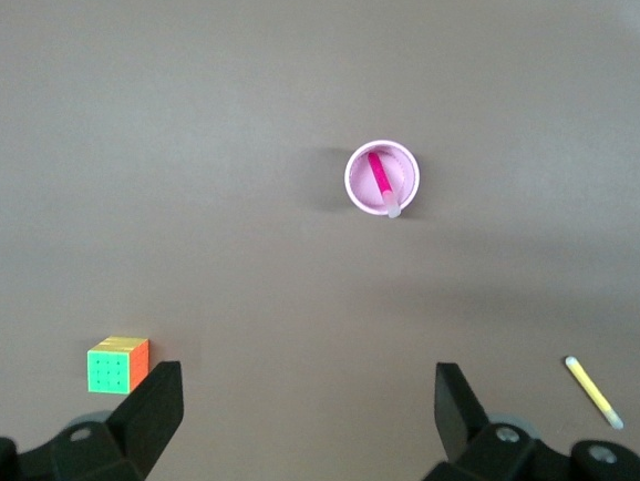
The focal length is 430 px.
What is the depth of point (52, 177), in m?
0.626
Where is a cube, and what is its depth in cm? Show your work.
Position in the image: (119, 364)
Endpoints: (116, 393), (119, 337)
Apparent span = sqrt((119 - 116)^2 + (393 - 337)^2) = 56 px
Actual span: about 8.0 cm
Distance = focal length * actual span / apparent span = 430 * 8.0 / 56 = 61.4 cm
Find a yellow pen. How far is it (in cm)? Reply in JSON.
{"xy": [594, 390], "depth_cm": 63.1}
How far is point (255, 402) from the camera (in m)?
0.655
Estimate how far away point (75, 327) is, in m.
0.649
